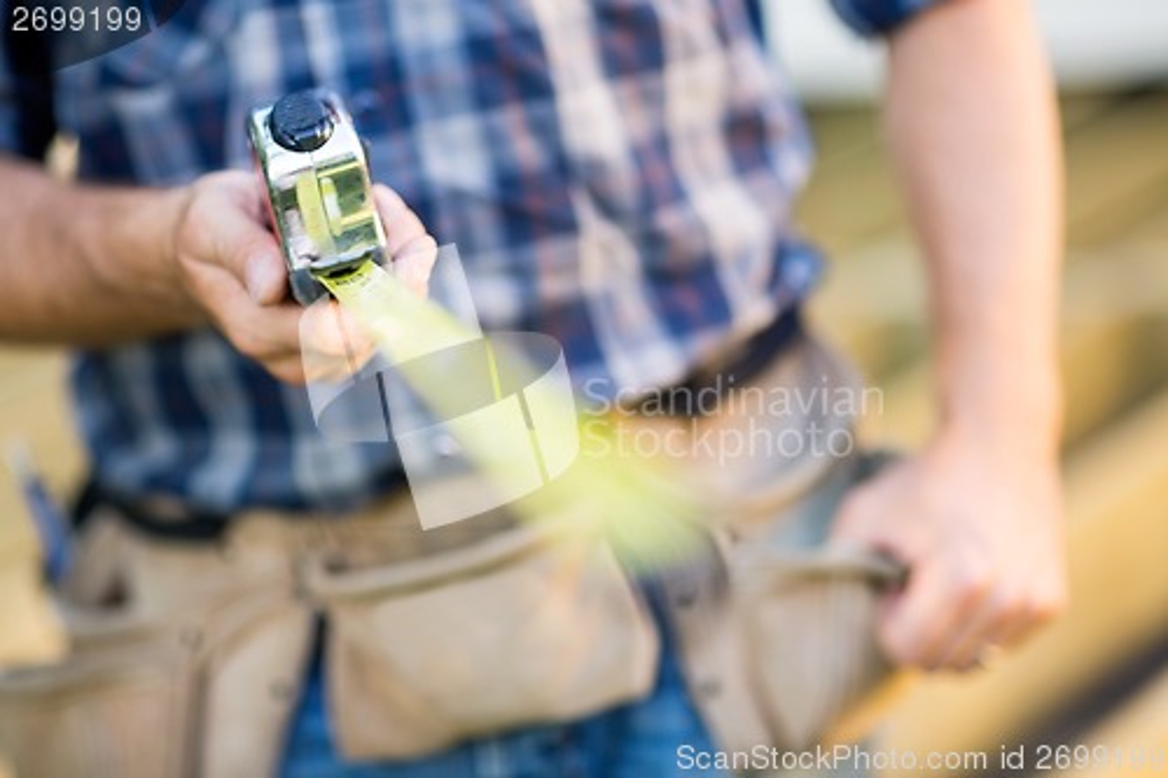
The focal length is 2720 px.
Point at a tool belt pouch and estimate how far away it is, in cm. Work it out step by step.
Location: (781, 559)
Edges: (776, 746), (800, 339)
Size in the image = sqrt((800 - 776)**2 + (746 - 339)**2) = 408 px
True size ~ 24.0 cm
Depth = focal length * true size / size in the image = 2720 * 24.0 / 408 = 160.0 cm
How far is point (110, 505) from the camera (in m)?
1.664
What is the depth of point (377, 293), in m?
1.182
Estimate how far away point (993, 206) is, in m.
1.672
